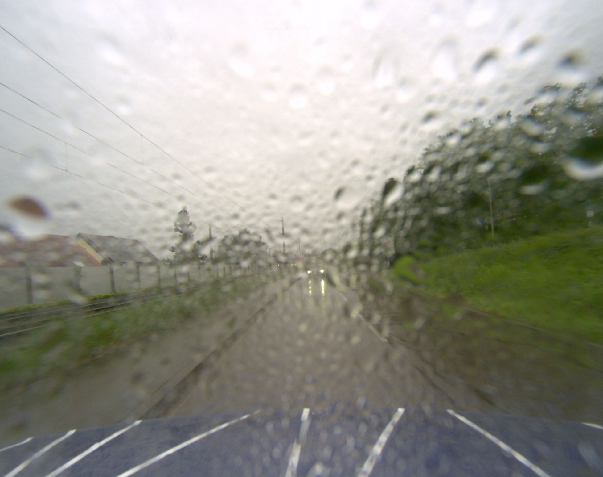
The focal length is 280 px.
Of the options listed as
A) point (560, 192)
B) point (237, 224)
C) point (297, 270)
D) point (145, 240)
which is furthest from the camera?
point (145, 240)

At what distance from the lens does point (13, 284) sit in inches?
463

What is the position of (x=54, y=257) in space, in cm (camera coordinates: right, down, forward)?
(-2542, 206, 2932)

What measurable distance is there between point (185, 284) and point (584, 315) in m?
26.1

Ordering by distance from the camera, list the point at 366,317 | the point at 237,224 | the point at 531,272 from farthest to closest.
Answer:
1. the point at 237,224
2. the point at 531,272
3. the point at 366,317

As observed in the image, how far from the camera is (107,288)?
1675cm

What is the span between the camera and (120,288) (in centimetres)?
1792

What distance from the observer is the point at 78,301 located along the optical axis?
1451 centimetres

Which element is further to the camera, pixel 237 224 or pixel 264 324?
pixel 237 224

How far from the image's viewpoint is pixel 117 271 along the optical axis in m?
17.8

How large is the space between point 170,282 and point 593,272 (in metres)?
25.2

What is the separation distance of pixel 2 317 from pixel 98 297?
5006 millimetres

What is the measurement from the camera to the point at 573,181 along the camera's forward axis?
17.6m

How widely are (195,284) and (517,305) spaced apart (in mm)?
25935

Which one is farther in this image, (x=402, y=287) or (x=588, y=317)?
(x=402, y=287)

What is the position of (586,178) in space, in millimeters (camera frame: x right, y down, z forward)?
(16139, -3351, 16036)

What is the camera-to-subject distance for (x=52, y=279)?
44.2 ft

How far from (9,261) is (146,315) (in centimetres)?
2839

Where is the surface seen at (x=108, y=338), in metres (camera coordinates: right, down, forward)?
(-3.63, 1.89, 5.18)

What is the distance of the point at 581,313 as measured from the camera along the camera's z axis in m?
5.34

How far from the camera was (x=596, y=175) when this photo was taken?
14961mm

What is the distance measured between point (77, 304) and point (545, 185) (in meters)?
28.7
